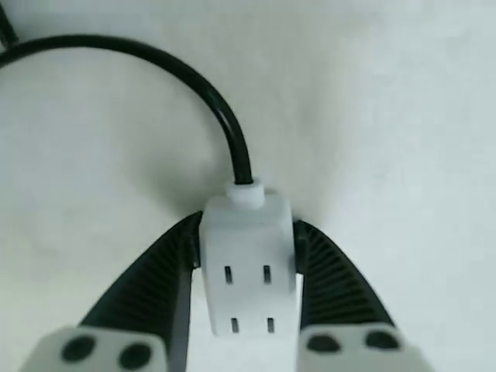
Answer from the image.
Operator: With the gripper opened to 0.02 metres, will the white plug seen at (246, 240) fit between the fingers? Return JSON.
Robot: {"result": false}
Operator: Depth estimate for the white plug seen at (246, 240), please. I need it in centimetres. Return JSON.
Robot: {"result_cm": 11.8}
